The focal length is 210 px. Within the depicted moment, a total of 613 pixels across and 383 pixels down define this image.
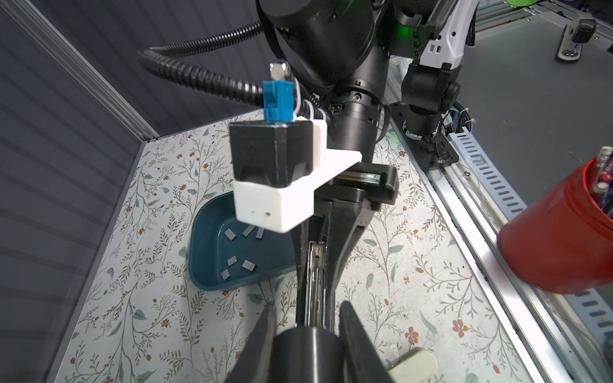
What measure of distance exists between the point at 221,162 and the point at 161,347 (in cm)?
37.4

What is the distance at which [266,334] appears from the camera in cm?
7.3

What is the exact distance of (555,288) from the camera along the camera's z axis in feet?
0.92

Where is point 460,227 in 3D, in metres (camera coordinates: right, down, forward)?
(0.258, 0.057, 0.361)

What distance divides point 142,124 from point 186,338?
2.132 feet

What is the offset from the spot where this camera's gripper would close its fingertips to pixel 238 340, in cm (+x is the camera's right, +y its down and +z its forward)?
(-10.8, 17.0, 24.6)

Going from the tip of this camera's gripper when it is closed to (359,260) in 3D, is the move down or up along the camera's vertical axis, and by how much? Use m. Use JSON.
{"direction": "down", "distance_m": 0.058}

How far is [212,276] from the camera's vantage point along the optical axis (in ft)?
1.25

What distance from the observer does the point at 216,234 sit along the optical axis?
0.44 metres

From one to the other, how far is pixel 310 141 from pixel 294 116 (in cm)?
1.3

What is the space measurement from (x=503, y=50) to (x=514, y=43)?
0.04 m

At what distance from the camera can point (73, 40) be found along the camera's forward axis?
1.704 feet

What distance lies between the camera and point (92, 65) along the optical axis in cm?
56.4

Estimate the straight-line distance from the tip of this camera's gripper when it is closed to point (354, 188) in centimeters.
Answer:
9.5

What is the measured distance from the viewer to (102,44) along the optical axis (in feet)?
1.75

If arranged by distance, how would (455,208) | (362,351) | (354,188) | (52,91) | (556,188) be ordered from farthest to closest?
(52,91), (455,208), (556,188), (354,188), (362,351)

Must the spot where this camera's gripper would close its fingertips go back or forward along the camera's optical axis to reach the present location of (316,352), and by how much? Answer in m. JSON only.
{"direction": "back", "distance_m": 0.025}

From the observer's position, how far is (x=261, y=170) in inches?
3.45

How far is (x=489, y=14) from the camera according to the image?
2.145 ft

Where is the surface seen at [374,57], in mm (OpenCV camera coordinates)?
(55, -103, 177)

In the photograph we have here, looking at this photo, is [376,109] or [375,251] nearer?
[376,109]

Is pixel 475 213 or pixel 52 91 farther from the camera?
pixel 52 91

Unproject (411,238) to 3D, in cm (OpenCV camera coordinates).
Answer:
(17.7, 7.5, 36.6)

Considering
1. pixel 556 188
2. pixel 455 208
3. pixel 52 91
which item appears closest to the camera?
pixel 556 188

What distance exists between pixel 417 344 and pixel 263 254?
26.9cm

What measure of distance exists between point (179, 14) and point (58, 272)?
588 millimetres

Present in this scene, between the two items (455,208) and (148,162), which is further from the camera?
(148,162)
